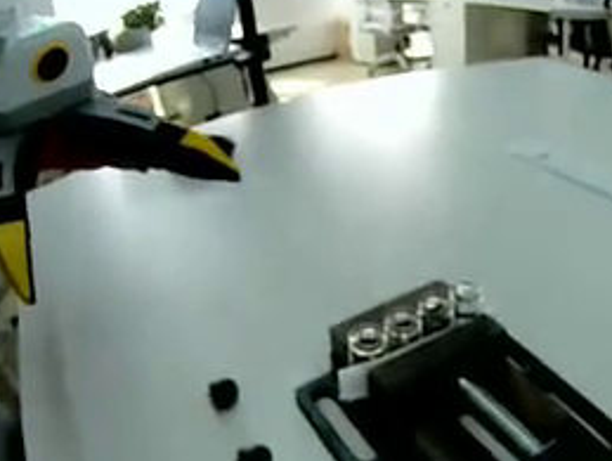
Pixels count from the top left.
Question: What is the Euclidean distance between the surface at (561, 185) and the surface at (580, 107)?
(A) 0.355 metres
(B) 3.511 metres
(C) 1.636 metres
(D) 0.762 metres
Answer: (A) 0.355 metres

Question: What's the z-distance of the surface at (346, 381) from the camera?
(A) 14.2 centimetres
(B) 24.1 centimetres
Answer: (B) 24.1 centimetres

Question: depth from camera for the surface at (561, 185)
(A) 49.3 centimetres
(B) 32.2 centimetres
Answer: (A) 49.3 centimetres

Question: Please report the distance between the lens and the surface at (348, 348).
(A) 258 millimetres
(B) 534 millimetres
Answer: (A) 258 millimetres

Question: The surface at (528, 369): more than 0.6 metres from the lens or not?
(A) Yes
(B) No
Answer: (B) No

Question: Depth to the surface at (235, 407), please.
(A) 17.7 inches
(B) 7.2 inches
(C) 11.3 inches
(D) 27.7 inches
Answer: (C) 11.3 inches

